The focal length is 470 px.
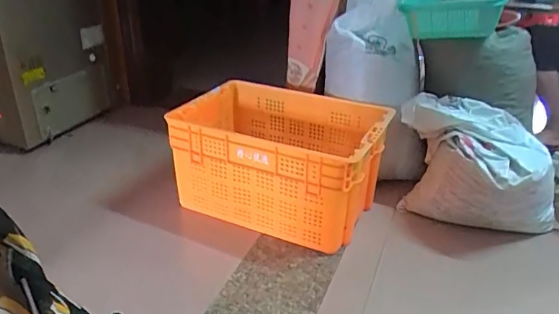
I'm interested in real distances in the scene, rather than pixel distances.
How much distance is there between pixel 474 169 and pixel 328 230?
1.491 feet

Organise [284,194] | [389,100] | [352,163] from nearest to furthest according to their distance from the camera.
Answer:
[352,163] → [284,194] → [389,100]

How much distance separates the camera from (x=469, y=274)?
1.455 metres

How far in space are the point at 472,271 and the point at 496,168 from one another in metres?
0.334

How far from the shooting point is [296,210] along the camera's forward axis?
133.6cm

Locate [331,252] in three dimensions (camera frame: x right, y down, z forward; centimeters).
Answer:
(14.8, 27.1, 134.3)

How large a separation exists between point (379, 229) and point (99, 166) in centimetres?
106.2

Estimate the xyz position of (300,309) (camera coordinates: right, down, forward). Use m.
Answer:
(0.050, 0.371, 1.154)

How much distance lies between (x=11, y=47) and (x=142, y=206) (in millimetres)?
739

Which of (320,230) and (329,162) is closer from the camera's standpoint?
(329,162)

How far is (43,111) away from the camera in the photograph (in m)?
1.809

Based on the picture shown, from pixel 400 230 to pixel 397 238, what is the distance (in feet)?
0.116

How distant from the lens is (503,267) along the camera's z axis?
1.396 meters

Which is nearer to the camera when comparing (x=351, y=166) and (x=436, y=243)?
(x=351, y=166)

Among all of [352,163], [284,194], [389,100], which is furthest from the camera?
[389,100]

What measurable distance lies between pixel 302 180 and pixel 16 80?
3.828 ft

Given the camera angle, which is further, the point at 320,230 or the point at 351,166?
the point at 320,230

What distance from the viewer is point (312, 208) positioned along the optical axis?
1304 millimetres

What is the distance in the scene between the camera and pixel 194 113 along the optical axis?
136.3 centimetres

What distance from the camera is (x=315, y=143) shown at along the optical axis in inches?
64.66

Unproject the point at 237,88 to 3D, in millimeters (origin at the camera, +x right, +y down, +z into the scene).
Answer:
(-147, -238, 1654)

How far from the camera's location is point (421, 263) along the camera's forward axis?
151.2 cm

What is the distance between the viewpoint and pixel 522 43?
1611 mm
